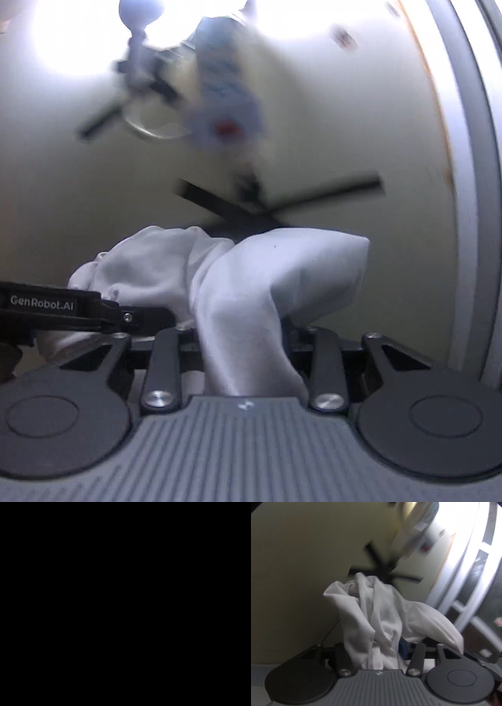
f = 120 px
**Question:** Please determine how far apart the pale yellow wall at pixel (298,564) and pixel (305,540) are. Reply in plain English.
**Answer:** Around 3.9 centimeters.

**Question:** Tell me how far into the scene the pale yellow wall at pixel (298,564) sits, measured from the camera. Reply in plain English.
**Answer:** I'd say 13.8 centimeters.

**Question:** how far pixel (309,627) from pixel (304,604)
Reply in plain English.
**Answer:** About 5.8 centimeters apart.

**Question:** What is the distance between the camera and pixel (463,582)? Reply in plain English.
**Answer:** 35.1 centimeters, roughly.

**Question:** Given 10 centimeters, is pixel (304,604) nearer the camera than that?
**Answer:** Nope.

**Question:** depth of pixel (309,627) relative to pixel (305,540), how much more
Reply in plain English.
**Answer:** Looks like 8.7 centimeters.

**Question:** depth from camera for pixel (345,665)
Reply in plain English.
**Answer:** The depth is 6.5 centimeters.

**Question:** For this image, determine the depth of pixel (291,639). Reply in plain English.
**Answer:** Its depth is about 19.5 centimeters.

